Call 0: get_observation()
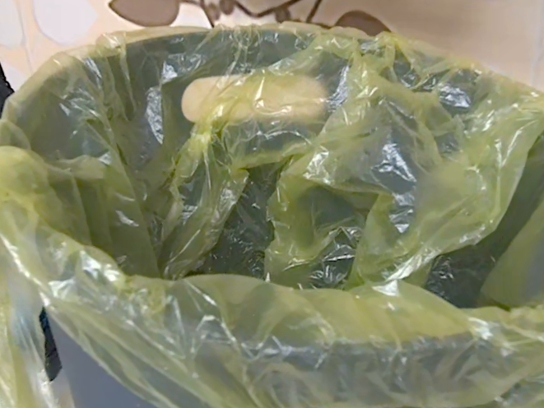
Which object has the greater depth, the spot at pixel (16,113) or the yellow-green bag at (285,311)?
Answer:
The spot at pixel (16,113).
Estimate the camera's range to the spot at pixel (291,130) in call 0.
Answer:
29.1 cm.
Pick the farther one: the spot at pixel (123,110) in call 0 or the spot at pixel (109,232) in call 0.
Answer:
The spot at pixel (123,110) in call 0.
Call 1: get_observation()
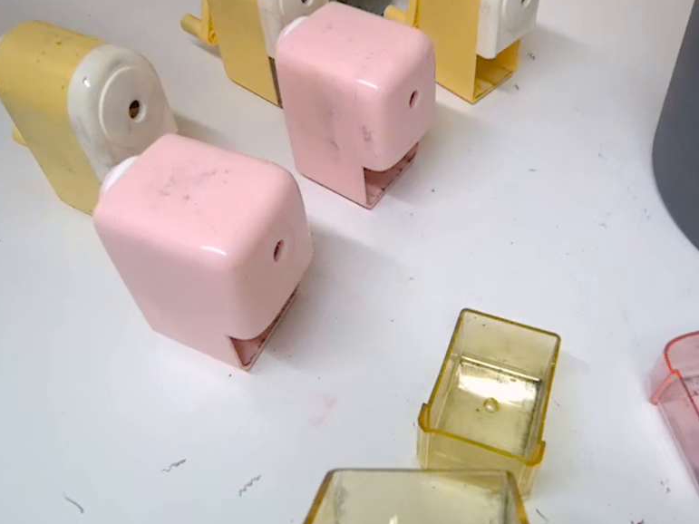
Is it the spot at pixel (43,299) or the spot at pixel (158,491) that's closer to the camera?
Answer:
The spot at pixel (158,491).
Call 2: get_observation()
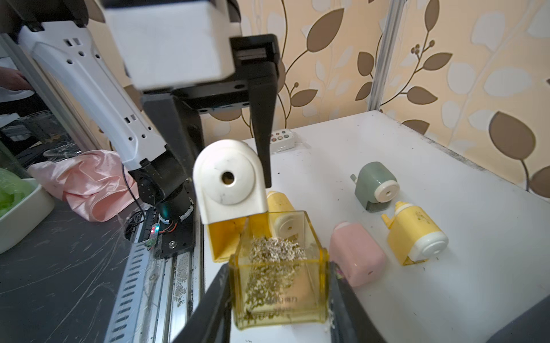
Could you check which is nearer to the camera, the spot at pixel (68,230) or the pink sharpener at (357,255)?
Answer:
The pink sharpener at (357,255).
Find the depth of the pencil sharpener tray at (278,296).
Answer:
8.5 cm.
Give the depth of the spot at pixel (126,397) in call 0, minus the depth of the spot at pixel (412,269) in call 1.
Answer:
-16.2 cm.
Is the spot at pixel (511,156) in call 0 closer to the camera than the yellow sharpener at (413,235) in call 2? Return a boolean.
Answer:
True
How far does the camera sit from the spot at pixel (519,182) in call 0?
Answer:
24.1 cm.
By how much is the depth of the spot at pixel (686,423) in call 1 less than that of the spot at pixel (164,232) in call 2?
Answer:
14.1 cm.
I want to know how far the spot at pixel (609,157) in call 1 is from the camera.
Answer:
35.9 cm.
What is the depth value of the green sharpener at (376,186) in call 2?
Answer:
36.7 cm.
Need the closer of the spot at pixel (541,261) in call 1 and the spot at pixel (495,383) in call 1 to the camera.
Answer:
The spot at pixel (495,383) in call 1.
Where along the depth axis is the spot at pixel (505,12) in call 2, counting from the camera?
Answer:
40.6 cm.
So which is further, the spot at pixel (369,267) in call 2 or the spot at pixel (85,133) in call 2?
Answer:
The spot at pixel (85,133) in call 2.
